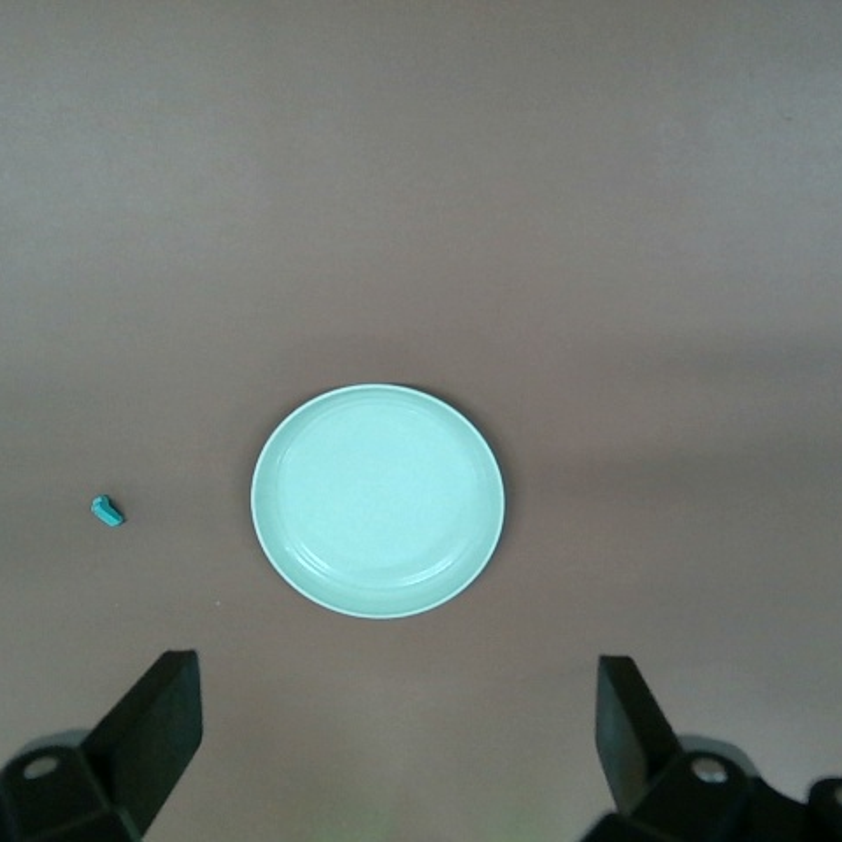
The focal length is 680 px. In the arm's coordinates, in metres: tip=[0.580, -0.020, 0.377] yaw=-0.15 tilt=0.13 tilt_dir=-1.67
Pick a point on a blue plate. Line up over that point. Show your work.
Blue plate: pixel (378, 490)
Spot straight below the gripper: (427, 380)
Offset right in the image ≈ -0.042 m
Offset up in the image ≈ -0.089 m
Image right, in the arm's axes = (cos(yaw), sin(yaw)) = (cos(-0.15), sin(-0.15)) = (0.989, -0.149)
Image up, in the arm's axes = (-sin(yaw), cos(yaw)) = (0.149, 0.989)
Move = offset right × image right + offset up × image up = -0.042 × (0.989, -0.149) + (-0.089) × (0.149, 0.989) = (-0.055, -0.082) m
Target = tip + move = (0.580, -0.020) + (-0.055, -0.082) = (0.525, -0.102) m
Length of the move = √((-0.055)² + (-0.082)²) = 0.099 m
Already lined up (within 0.02 m)? 0.099 ≥ 0.02, so no
